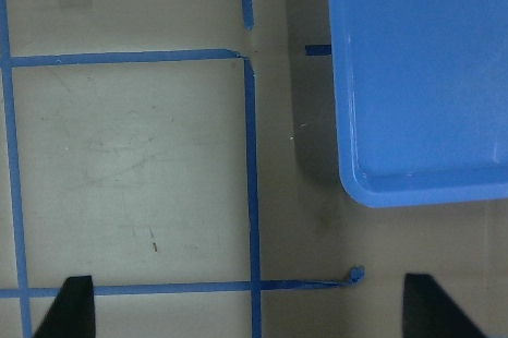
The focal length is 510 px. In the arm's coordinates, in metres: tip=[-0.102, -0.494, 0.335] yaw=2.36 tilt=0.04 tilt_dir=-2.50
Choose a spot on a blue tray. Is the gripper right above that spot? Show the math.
Blue tray: pixel (445, 0)
Spot straight below the gripper: (225, 130)
Offset right in the picture ≈ 0.219 m
Offset up in the picture ≈ 0.124 m
Picture right, in the arm's axes = (cos(yaw), sin(yaw)) = (cos(2.36), sin(2.36)) = (-0.710, 0.704)
Picture up, in the arm's axes = (-sin(yaw), cos(yaw)) = (-0.704, -0.710)
Move = offset right × picture right + offset up × picture up = 0.219 × (-0.710, 0.704) + 0.124 × (-0.704, -0.710) = (-0.243, 0.066) m
Target = tip + move = (-0.102, -0.494) + (-0.243, 0.066) = (-0.345, -0.428) m
Length of the move = √((-0.243)² + 0.066²) = 0.252 m
Lined up (within 0.02 m)? 0.252 ≥ 0.02, so no
